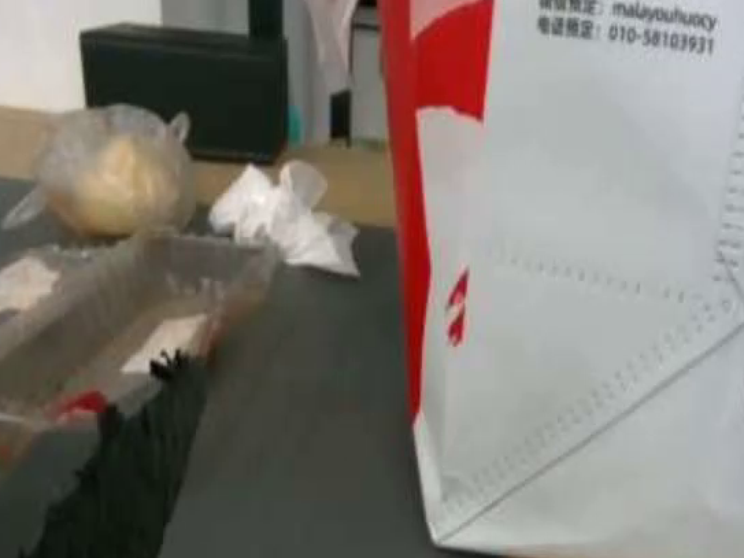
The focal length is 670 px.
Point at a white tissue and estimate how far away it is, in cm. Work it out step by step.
Pixel: (255, 210)
Edge pixels: (232, 184), (352, 237)
Apparent size = sqrt((352 - 232)^2 + (237 - 184)^2) = 131 px
Physical size: about 10.5 cm
Distance from the camera = focal length * physical size / apparent size = 670 * 10.5 / 131 = 53.7 cm
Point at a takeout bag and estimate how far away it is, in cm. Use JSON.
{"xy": [711, 128], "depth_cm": 22.2}
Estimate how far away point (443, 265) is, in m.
0.27
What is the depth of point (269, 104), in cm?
73.6
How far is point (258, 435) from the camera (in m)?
0.33
